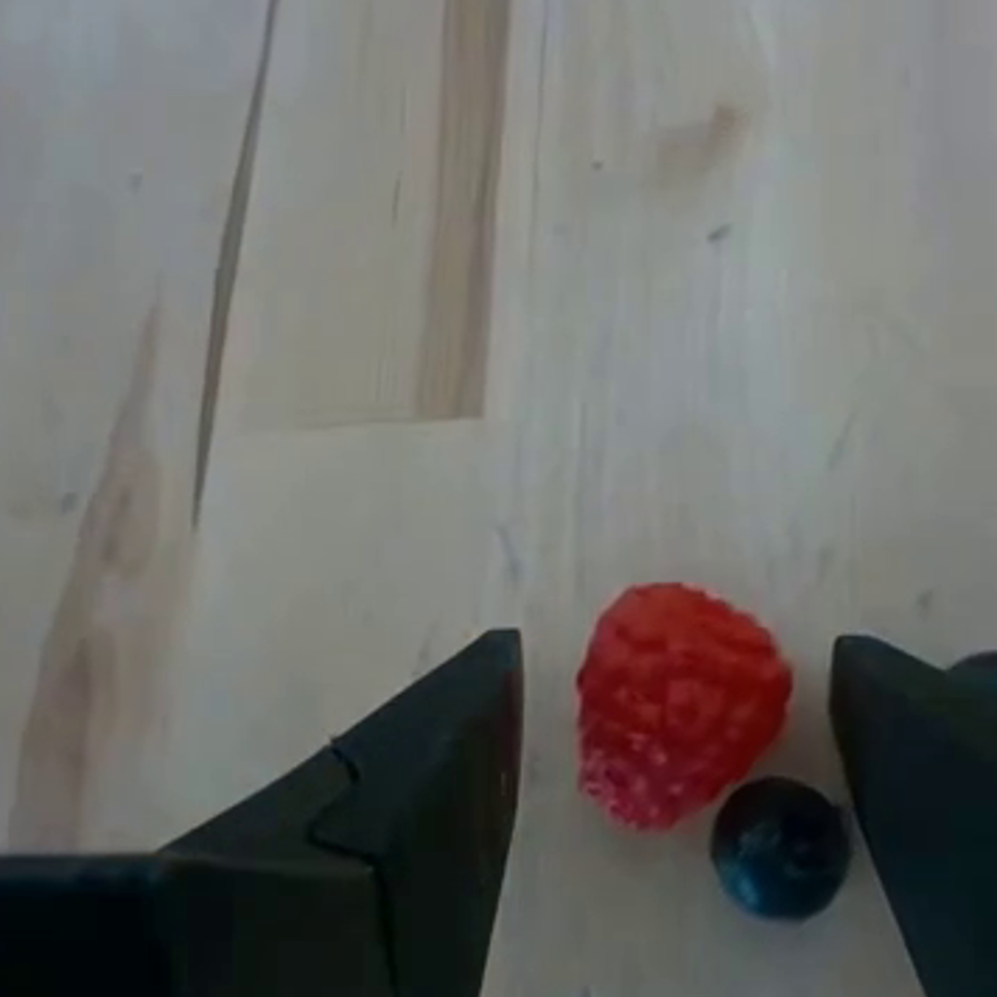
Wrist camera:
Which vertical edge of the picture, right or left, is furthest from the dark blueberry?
left

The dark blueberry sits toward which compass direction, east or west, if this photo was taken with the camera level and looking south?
west

